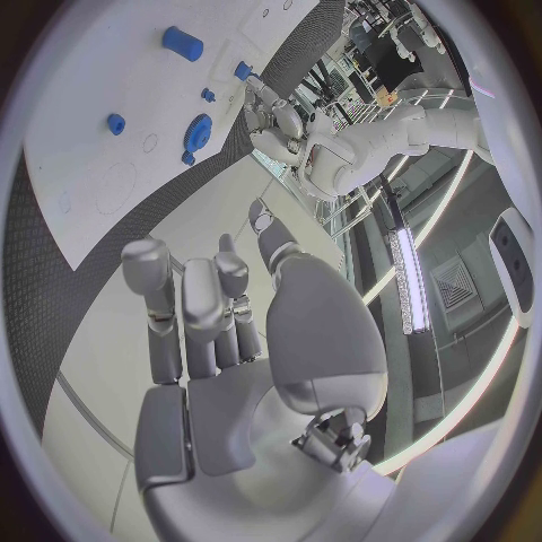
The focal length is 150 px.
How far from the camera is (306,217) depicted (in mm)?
1163

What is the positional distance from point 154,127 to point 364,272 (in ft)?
8.28

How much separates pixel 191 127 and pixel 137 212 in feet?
0.51

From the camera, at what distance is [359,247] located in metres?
2.26

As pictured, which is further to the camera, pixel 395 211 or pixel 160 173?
pixel 395 211

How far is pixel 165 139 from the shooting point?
164mm

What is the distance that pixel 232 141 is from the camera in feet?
1.33

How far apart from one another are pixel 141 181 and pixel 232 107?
0.720 feet

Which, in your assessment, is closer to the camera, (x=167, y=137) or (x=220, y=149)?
(x=167, y=137)

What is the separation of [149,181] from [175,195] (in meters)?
0.14

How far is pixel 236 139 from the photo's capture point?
0.42 m

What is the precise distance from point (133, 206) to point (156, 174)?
0.188 feet

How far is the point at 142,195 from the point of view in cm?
20.0

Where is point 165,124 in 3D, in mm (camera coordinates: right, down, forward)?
(-134, -157, 144)

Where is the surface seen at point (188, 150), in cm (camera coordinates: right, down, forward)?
(-13.7, -17.0, 22.0)

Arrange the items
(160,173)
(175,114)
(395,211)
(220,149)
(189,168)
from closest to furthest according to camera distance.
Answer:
(175,114)
(160,173)
(189,168)
(220,149)
(395,211)

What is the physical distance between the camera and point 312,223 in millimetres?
1183

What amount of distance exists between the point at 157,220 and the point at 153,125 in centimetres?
22.5

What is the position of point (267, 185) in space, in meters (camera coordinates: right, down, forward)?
(0.015, -0.504, 1.071)

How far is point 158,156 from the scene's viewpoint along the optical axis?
17.6cm

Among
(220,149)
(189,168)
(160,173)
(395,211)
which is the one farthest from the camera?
(395,211)

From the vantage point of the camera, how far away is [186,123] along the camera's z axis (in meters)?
0.18

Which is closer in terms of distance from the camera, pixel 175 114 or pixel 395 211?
pixel 175 114
